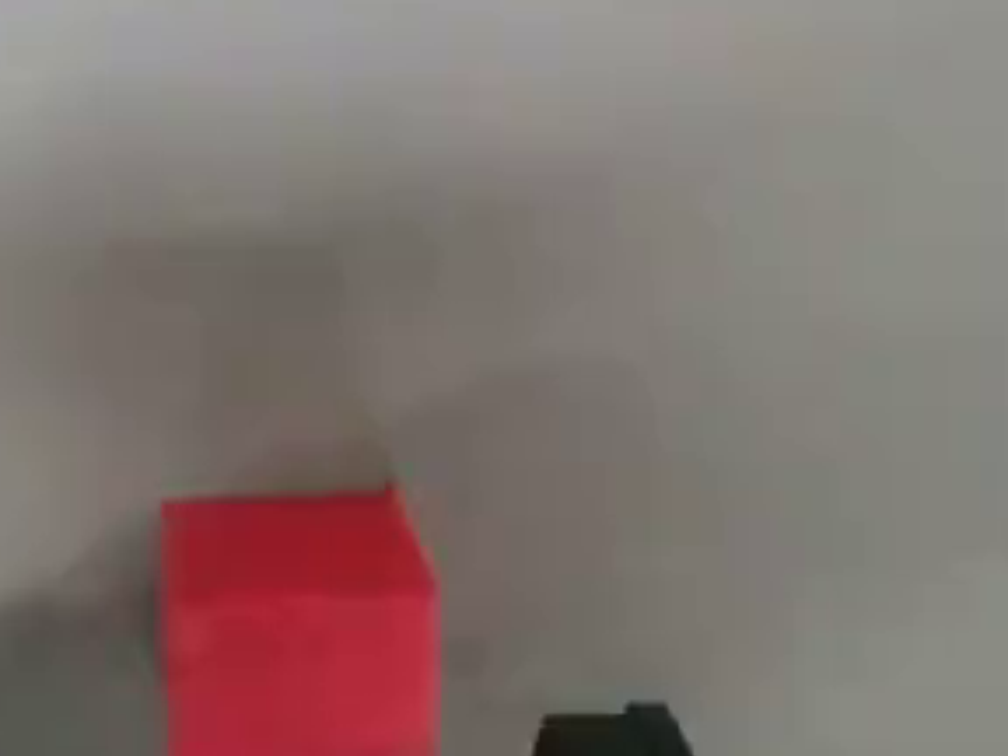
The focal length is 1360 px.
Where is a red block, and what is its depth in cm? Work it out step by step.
Position in the image: (299, 659)
Edges: (164, 671), (440, 656)
Span in the image = √((440 − 164)² + (671 − 656)²) = 276 px
True span ≈ 3.4 cm
Distance = focal length × true span ÷ span in the image = 1360 × 3.4 ÷ 276 = 16.8 cm
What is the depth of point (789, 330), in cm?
20.4
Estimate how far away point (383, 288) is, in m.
0.195
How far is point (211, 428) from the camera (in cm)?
19.7
